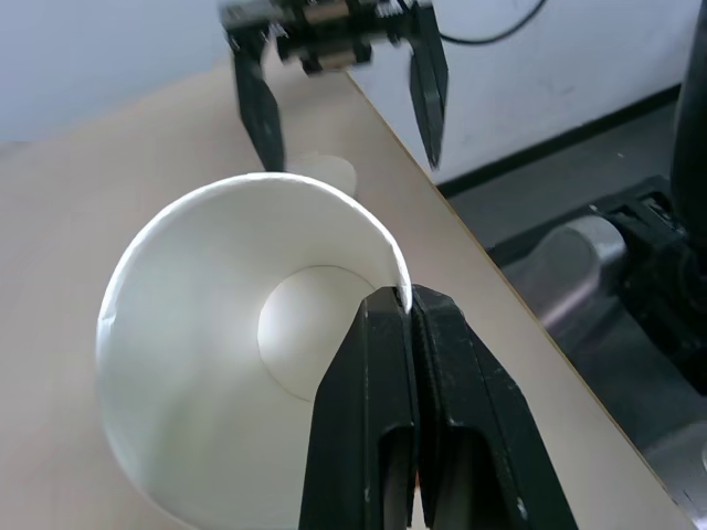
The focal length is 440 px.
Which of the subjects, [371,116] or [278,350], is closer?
[278,350]

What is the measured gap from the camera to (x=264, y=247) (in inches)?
5.27

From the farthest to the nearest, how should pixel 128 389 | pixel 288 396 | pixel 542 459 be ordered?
pixel 288 396, pixel 128 389, pixel 542 459

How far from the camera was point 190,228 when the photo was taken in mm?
104

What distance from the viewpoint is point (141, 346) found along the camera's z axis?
10.3 cm

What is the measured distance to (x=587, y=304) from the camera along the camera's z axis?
0.457 metres

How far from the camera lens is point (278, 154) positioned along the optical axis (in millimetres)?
202

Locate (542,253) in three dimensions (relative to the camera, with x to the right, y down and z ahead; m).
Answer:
(0.210, -0.015, 0.484)

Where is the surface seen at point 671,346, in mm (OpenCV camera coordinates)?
(325, 82, 441)

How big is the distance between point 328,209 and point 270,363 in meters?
0.078

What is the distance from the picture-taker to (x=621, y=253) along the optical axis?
0.440m

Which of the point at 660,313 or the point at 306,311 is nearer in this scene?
the point at 306,311

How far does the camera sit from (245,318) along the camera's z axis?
150mm

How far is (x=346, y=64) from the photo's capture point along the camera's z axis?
0.208 metres

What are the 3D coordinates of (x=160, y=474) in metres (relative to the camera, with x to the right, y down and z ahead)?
(-0.041, 0.044, 0.090)

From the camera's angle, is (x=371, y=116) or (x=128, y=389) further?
(x=371, y=116)

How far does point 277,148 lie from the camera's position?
0.202 metres

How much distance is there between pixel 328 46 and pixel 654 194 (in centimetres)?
105.9

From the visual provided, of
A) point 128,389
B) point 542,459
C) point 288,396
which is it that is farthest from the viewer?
point 288,396

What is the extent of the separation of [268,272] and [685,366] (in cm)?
47.7

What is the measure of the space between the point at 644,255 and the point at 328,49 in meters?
0.388

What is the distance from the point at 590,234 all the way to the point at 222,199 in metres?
0.443
